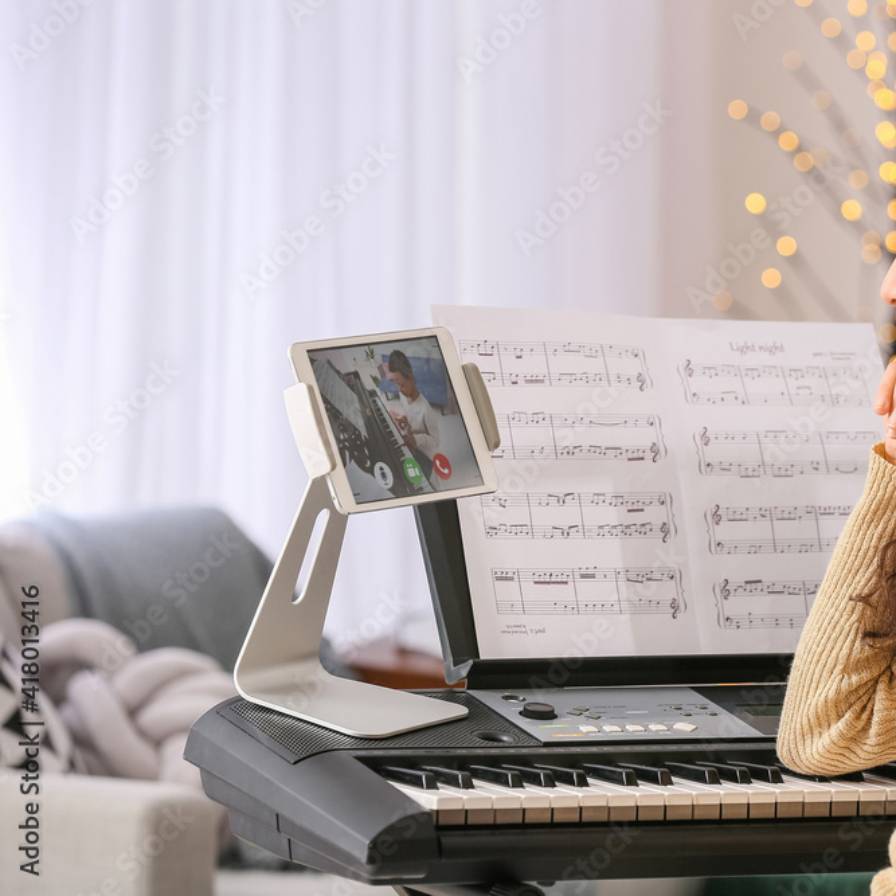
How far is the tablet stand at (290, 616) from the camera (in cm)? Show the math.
Opposite edges: (463, 365), (416, 729)
Actual size ≈ 30.9 cm
Size in the image = sqrt((463 - 416)^2 + (729 - 365)^2) = 367 px
Focal length ≈ 3710 px
Distance = focal length * actual size / size in the image = 3710 * 30.9 / 367 = 312.4 cm
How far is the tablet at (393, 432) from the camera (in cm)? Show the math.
Opposite edges: (301, 418), (486, 389)
Actual size ≈ 15.7 cm
Size in the image = sqrt((486 - 301)^2 + (418 - 389)^2) = 187 px
Distance = focal length * actual size / size in the image = 3710 * 15.7 / 187 = 311.5 cm
